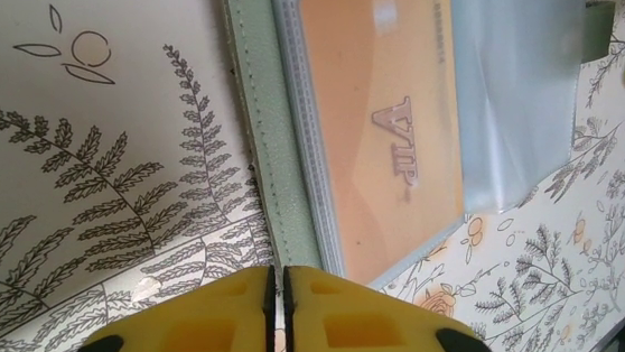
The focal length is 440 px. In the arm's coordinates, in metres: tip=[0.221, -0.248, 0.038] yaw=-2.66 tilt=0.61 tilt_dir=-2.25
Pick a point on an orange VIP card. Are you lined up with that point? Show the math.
Orange VIP card: pixel (378, 28)
Where the gripper would land if lowered straight down: (225, 238)
Gap right in the image ≈ 0.039 m
Gap up in the image ≈ 0.054 m
Image right, in the arm's axes = (cos(yaw), sin(yaw)) = (cos(-2.66), sin(-2.66)) = (-0.886, -0.463)
Image up, in the arm's axes = (-sin(yaw), cos(yaw)) = (0.463, -0.886)
Move = gap right · image right + gap up · image up = 0.039 · (-0.886, -0.463) + 0.054 · (0.463, -0.886) = (-0.010, -0.066) m
Goal = tip + move = (0.221, -0.248) + (-0.010, -0.066) = (0.211, -0.314) m
Distance to move = √((-0.010)² + (-0.066)²) = 0.067 m
Lined up (within 0.02 m)? 0.067 ≥ 0.02, so no
